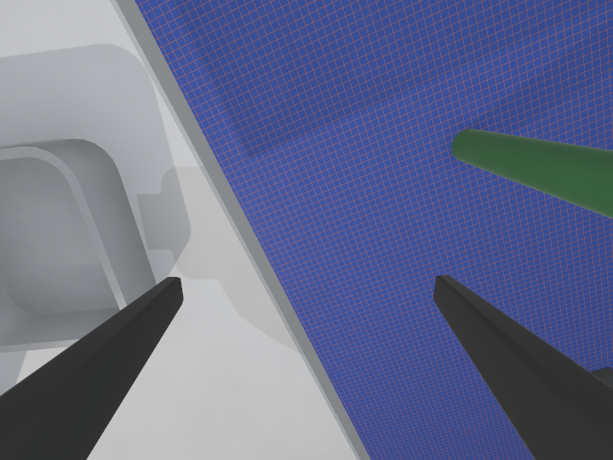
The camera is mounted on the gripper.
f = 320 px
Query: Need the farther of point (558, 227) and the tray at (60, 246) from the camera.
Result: point (558, 227)
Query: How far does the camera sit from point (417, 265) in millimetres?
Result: 1025
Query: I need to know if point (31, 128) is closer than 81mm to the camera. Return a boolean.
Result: False
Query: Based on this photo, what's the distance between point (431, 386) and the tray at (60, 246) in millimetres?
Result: 1342
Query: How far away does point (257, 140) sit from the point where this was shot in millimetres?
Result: 882
